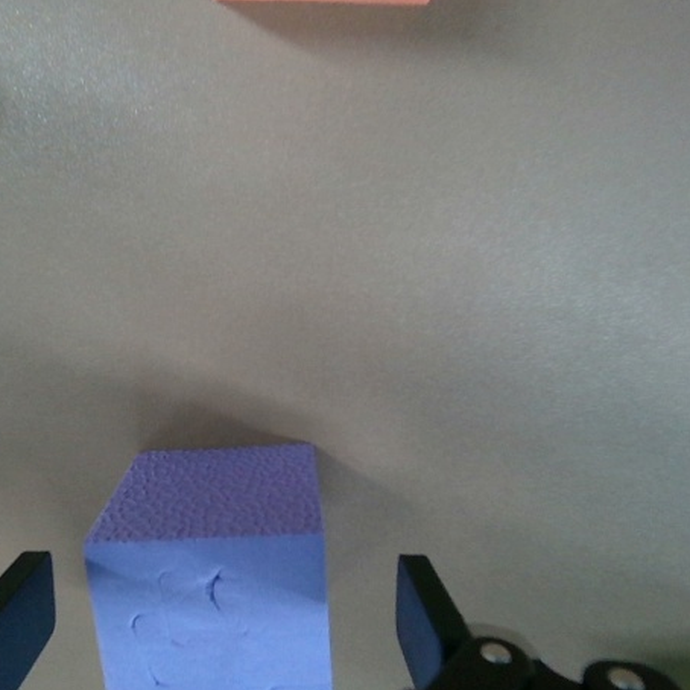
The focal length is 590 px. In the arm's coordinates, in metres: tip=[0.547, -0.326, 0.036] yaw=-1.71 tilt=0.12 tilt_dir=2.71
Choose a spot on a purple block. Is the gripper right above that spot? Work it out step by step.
Purple block: pixel (204, 549)
Where the gripper would land: (224, 587)
Offset right in the picture ≈ -0.003 m
Offset up in the picture ≈ 0.021 m
Picture right, in the arm's axes = (cos(yaw), sin(yaw)) = (cos(-1.71), sin(-1.71)) = (-0.139, -0.990)
Picture up, in the arm's axes = (-sin(yaw), cos(yaw)) = (0.990, -0.139)
Move = offset right * picture right + offset up * picture up = -0.003 * (-0.139, -0.990) + 0.021 * (0.990, -0.139) = (0.021, 0.000) m
Target = tip + move = (0.547, -0.326) + (0.021, 0.000) = (0.568, -0.326) m
Distance to move = sqrt(0.021^2 + 0.000^2) = 0.021 m
Lined up (within 0.02 m)? 0.021 >= 0.02, so no
